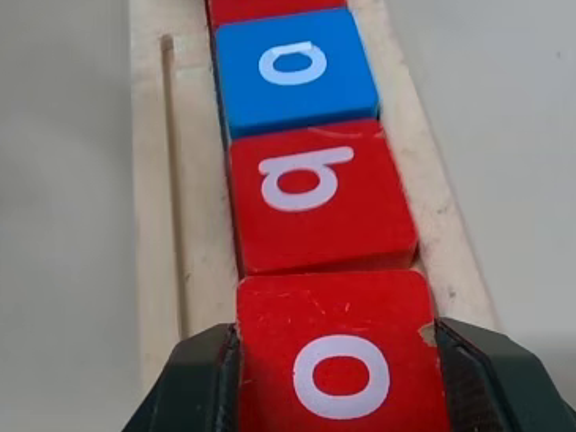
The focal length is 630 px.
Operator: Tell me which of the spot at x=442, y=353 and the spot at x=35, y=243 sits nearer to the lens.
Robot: the spot at x=442, y=353
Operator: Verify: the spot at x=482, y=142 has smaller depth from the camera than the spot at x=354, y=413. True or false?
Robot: false
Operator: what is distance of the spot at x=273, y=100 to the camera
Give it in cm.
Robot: 13.0 cm
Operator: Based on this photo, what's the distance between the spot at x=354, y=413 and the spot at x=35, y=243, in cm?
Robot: 7.7 cm
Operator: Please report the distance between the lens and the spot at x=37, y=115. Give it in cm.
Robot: 14.8 cm
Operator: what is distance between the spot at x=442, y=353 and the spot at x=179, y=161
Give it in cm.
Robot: 7.2 cm
